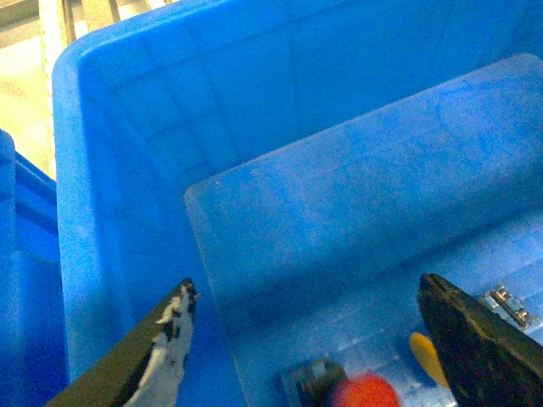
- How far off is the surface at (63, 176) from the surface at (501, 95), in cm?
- ~38.8 cm
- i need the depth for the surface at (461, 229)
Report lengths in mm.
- Roughly 288 mm.
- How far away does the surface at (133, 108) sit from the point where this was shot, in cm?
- Roughly 23.0 cm from the viewpoint.
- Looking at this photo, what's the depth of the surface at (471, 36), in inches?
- It's about 12.2 in away.
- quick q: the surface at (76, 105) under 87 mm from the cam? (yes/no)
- No.
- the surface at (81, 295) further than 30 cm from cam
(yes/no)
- No.
